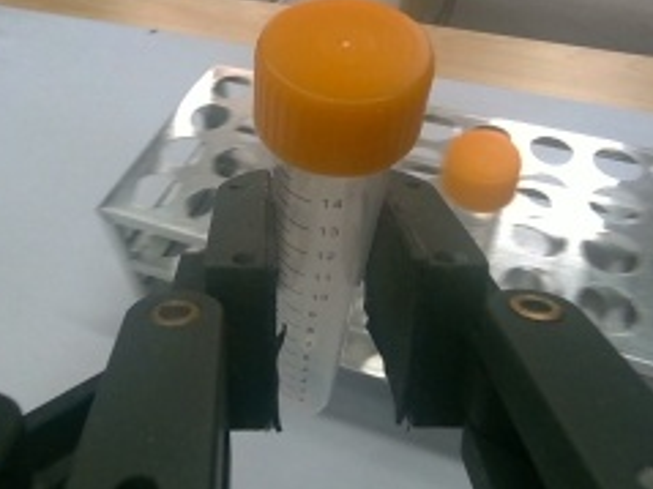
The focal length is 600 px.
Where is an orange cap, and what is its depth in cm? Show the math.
Location: (345, 69)
Edge pixels: (255, 86), (430, 86)
Apparent size = 430 - 255 = 175 px
True size ≈ 1.7 cm
Distance = focal length × true size / apparent size = 600 × 1.7 / 175 = 5.8 cm
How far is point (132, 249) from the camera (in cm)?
24.0
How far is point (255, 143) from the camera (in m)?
0.243
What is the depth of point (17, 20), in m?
0.481
